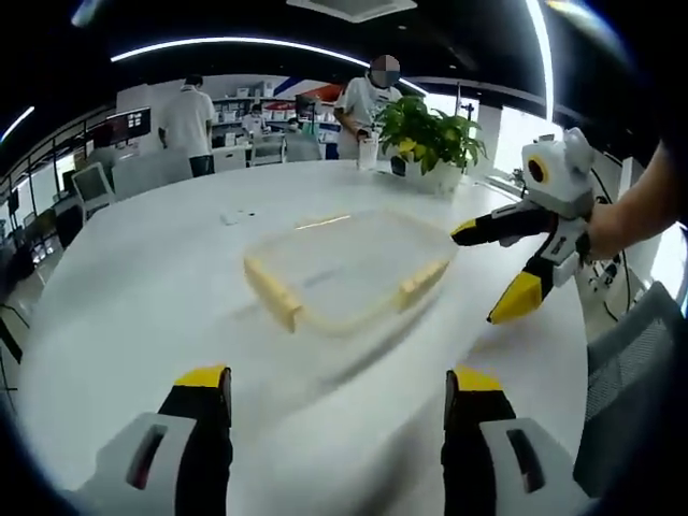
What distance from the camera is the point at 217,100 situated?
13.273ft

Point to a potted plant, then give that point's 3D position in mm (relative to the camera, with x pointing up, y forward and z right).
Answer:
(425, 134), at (397, 575, 255)

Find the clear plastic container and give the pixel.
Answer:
(349, 269)

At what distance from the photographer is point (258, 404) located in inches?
5.08

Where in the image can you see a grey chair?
[630,397]

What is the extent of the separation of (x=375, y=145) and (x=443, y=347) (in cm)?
91.4

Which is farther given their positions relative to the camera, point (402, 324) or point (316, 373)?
point (402, 324)

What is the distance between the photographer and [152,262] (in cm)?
25.1

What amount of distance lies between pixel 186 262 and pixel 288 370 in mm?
215

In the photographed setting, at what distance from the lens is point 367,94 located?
1.301m

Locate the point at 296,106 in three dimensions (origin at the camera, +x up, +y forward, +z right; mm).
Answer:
(2910, 3375, -821)

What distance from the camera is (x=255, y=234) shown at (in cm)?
33.7

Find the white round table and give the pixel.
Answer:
(129, 313)

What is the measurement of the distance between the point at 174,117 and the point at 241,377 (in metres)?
2.710

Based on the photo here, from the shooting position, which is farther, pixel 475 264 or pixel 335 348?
pixel 475 264

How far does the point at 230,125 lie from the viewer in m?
4.514

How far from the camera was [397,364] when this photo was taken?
168mm

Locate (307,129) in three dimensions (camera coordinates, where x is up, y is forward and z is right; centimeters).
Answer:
(253.8, 366.9, -61.5)

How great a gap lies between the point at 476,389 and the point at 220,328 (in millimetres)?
198

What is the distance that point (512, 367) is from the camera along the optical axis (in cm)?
15.8
